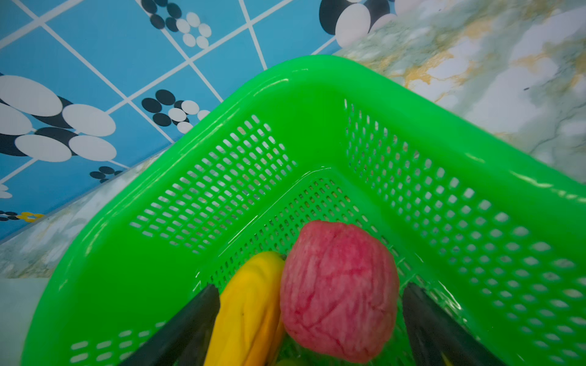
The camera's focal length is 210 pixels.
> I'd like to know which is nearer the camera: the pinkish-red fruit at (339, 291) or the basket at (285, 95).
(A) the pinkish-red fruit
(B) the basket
A
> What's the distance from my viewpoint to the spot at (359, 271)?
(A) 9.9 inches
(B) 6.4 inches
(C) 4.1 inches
C
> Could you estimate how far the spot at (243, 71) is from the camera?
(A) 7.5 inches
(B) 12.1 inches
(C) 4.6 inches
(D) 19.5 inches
B
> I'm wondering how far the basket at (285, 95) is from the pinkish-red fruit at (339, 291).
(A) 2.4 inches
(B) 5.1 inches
B
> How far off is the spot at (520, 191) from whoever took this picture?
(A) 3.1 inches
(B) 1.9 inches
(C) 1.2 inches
A
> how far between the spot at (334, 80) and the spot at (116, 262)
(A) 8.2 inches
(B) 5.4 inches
A
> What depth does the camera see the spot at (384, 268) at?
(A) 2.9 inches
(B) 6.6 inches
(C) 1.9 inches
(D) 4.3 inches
D
